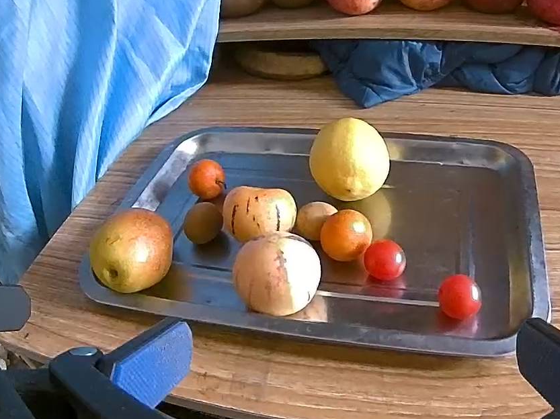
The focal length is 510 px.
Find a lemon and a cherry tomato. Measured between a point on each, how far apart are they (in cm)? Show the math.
Lemon: at (349, 155), depth ≈ 34.3 cm
Cherry tomato: at (458, 295), depth ≈ 27.4 cm
Gap across the image ≈ 10.3 cm
Depth gap = 34.3 - 27.4 = 6.9 cm
Straight-line distance = √(gap across the image² + depth gap²) = √(10.3² + 6.9²) = 12.4 cm
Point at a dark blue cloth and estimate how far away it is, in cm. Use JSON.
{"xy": [372, 73], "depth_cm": 48.4}
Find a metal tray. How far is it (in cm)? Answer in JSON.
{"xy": [458, 203], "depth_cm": 36.1}
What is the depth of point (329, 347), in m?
0.274
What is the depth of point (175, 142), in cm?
42.7
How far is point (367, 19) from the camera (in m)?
0.488
